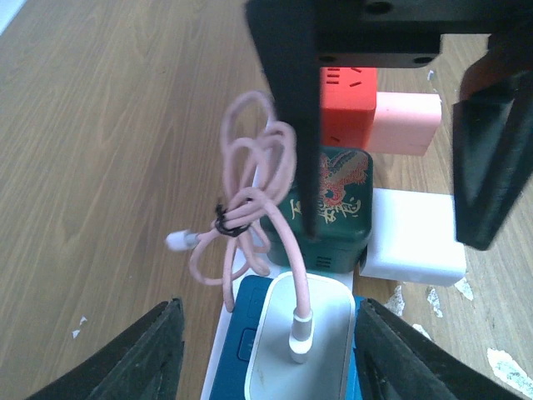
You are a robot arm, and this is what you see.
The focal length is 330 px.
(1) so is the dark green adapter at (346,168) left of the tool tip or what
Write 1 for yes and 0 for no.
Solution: 0
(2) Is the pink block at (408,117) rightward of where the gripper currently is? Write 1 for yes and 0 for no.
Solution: 1
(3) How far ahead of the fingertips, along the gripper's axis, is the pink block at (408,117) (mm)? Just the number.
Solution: 140
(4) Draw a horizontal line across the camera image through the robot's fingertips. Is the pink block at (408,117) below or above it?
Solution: above
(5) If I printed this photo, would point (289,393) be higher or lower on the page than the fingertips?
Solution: lower
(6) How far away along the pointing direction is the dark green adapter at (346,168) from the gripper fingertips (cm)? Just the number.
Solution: 9.4
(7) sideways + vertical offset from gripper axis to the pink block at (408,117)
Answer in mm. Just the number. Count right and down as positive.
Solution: [90, -32]
